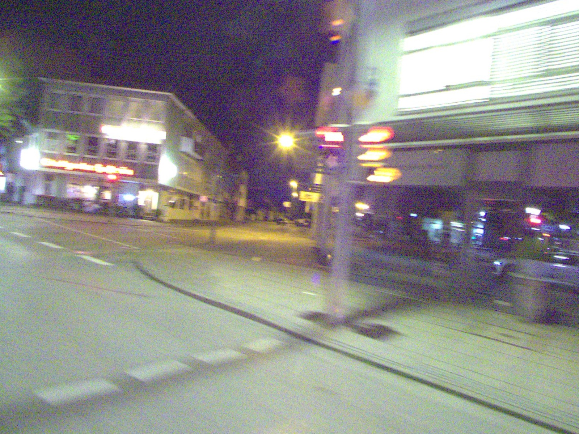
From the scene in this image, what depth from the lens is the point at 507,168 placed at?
23.7 ft

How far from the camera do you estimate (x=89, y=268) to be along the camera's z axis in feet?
27.2

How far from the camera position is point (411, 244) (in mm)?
12404

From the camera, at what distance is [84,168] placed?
30.1m

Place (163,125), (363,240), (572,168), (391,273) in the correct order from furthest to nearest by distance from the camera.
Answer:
(163,125) → (363,240) → (391,273) → (572,168)

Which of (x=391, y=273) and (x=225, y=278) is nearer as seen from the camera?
(x=225, y=278)

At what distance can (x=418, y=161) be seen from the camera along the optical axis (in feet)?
28.1

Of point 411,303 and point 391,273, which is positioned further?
point 391,273

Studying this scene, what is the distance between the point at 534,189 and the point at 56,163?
1307 inches

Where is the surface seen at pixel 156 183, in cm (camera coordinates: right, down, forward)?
(-1074, -257, 2979)

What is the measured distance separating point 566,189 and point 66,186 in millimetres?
35930

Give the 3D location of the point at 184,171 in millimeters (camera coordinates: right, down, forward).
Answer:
(-10175, -4229, 35561)

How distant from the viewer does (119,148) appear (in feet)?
98.8

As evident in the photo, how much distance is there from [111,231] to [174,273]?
1298 cm

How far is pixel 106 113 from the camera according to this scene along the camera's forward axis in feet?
99.1

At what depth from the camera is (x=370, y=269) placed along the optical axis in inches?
368

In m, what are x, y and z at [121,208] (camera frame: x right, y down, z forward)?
(-14.64, -0.70, 32.24)

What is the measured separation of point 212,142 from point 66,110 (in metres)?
17.2

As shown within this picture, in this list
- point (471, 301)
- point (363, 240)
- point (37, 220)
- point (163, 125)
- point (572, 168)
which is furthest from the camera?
point (163, 125)

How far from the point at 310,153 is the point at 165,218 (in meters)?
24.7

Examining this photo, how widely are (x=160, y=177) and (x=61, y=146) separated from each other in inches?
326

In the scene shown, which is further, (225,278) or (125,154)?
(125,154)

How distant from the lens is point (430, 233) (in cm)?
1383
